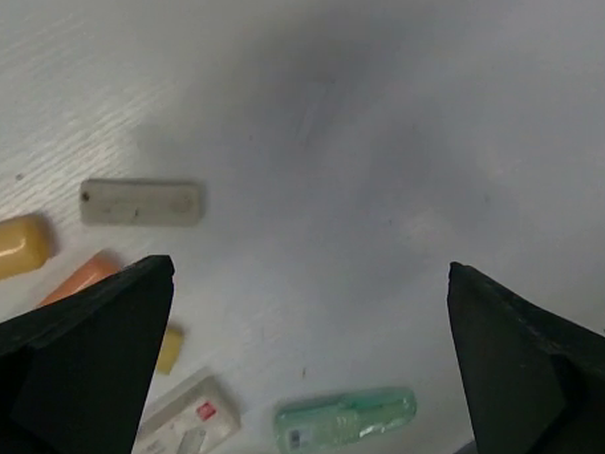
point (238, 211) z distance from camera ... 27.1 centimeters.
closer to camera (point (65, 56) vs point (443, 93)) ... Point (65, 56).
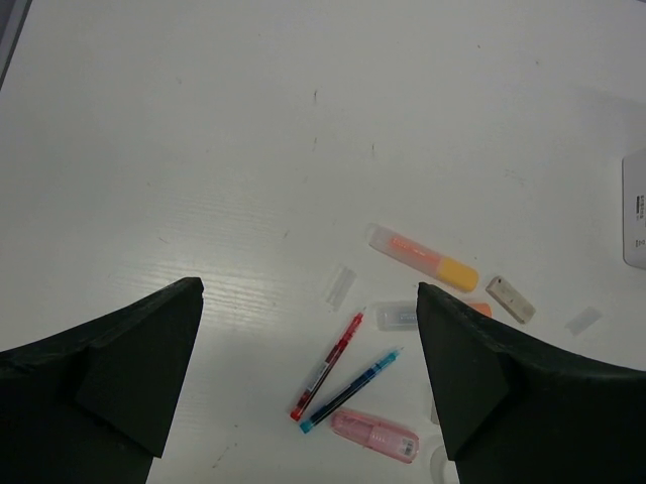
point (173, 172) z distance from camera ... 38.5 centimeters.
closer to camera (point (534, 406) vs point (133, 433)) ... Point (534, 406).
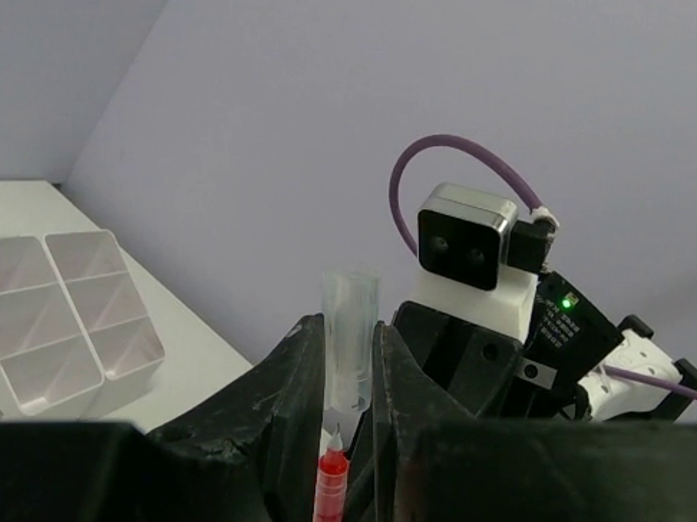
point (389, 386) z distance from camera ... 9.6 centimeters.
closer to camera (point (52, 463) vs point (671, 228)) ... Point (52, 463).
